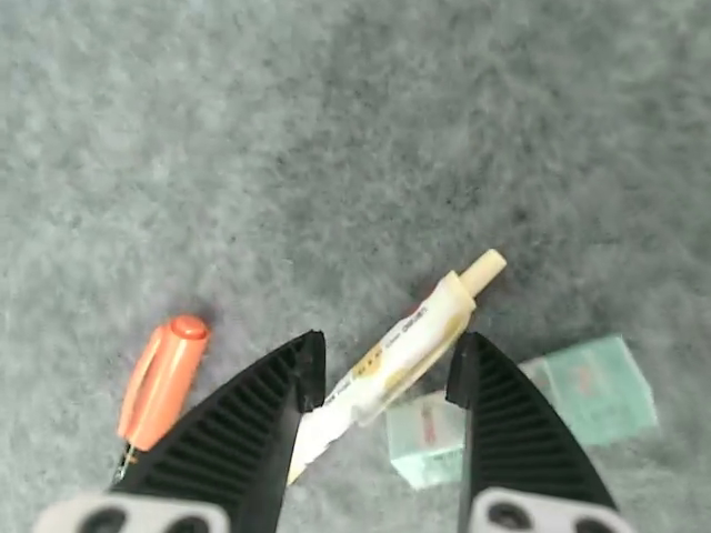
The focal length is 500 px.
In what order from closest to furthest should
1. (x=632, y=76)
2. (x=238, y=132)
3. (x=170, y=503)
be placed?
1. (x=170, y=503)
2. (x=632, y=76)
3. (x=238, y=132)

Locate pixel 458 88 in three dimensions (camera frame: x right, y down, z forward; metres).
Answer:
(0.022, -0.042, 0.119)

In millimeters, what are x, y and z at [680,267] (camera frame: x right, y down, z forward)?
(72, 0, 116)

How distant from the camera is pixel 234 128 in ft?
0.43

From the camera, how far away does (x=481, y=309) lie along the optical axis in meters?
0.13

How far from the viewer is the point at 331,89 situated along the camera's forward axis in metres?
0.12

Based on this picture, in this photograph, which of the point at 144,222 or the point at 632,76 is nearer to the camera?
the point at 632,76

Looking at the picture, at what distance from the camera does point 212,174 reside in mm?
135

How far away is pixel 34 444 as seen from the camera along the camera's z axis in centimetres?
16.5

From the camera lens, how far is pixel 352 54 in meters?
0.12

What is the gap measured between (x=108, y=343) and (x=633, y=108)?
0.15 metres

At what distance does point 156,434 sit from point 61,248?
0.06 m

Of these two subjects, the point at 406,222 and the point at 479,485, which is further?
the point at 406,222

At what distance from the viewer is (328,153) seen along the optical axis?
128mm

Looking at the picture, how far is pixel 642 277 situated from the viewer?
4.64 inches

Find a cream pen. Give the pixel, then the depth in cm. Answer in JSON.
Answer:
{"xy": [400, 350], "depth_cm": 12.4}

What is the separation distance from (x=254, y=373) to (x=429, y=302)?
0.04 m

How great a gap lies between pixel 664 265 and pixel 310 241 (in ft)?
0.28
